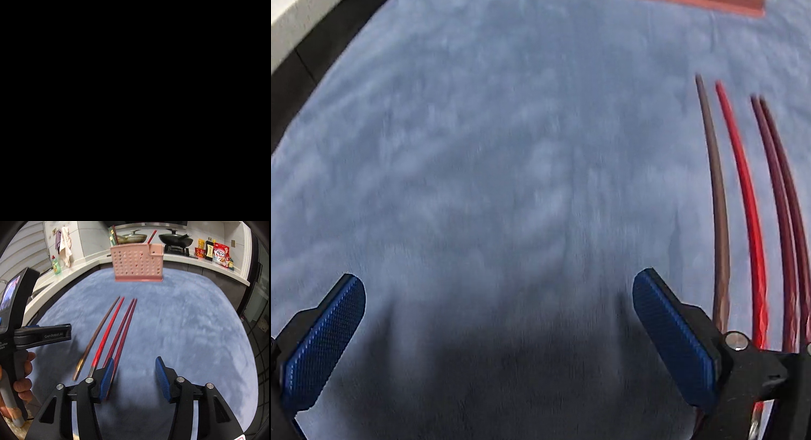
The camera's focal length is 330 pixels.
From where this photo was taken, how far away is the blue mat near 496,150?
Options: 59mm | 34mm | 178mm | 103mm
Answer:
178mm
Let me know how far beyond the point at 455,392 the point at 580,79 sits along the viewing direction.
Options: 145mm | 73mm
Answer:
73mm
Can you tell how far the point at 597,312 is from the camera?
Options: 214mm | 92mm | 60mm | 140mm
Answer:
140mm
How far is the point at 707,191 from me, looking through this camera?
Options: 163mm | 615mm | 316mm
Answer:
163mm
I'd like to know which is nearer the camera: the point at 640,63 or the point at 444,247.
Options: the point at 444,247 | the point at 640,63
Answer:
the point at 444,247
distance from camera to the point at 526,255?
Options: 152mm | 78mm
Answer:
152mm
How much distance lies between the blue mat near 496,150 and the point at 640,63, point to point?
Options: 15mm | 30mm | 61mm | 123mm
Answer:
123mm
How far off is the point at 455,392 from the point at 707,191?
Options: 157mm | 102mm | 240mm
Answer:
157mm
